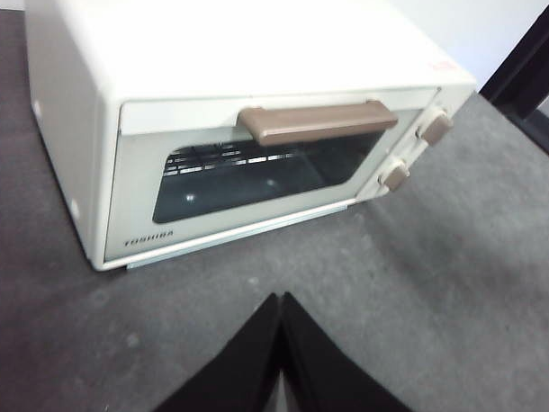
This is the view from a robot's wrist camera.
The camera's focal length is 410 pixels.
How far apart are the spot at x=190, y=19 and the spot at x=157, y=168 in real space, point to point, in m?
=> Approximately 0.105 m.
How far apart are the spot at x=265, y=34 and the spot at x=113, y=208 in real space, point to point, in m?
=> Approximately 0.167 m.
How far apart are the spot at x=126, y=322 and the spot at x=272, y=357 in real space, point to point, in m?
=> Approximately 0.279 m.
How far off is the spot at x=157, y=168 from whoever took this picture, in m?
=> Approximately 0.273 m.
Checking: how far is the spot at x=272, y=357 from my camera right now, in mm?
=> Approximately 99 mm.
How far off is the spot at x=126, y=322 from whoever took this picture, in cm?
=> Approximately 34.2 cm.
